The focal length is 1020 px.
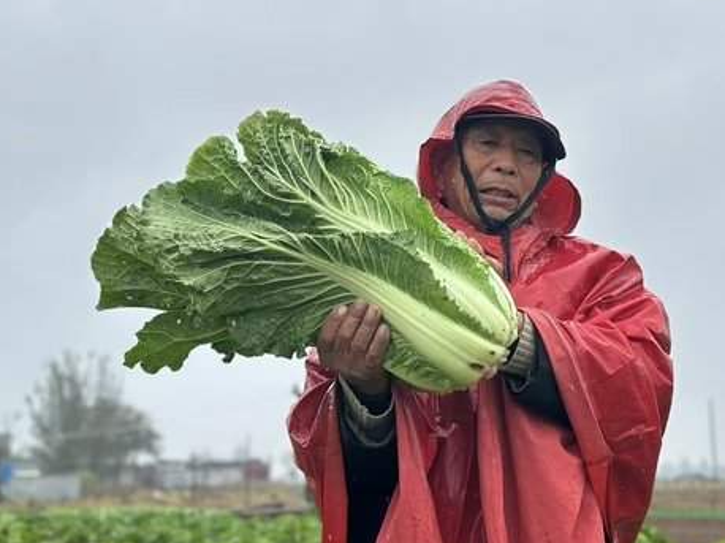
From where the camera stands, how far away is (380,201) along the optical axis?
2.77 meters

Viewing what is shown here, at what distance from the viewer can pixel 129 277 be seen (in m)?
2.80

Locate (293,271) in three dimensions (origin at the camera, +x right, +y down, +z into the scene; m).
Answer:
(-0.18, 0.00, 2.76)

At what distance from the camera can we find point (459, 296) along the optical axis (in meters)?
2.56

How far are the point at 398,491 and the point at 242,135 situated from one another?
1.03 meters

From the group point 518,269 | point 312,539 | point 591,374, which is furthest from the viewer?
point 312,539

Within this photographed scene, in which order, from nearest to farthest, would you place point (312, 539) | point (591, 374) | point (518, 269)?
point (591, 374)
point (518, 269)
point (312, 539)

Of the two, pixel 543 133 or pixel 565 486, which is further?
pixel 543 133

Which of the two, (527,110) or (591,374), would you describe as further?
(527,110)

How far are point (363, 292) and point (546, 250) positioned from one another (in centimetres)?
68

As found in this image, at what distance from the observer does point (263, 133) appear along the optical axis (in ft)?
9.09

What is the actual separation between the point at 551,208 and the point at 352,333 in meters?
0.99

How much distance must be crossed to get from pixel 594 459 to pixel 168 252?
4.00 feet

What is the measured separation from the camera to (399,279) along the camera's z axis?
2.64m

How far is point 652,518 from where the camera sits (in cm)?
3606

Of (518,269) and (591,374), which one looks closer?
(591,374)

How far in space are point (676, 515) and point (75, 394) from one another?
5215 centimetres

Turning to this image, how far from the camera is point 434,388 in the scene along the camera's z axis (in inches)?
102

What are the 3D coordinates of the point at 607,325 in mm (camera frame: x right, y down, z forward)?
(648, 143, 2676)

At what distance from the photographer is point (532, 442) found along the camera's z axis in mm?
2590

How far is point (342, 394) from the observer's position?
2.75 metres

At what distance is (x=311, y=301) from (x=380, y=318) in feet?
0.79

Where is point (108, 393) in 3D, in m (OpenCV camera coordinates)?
(-19.17, 9.21, 78.94)
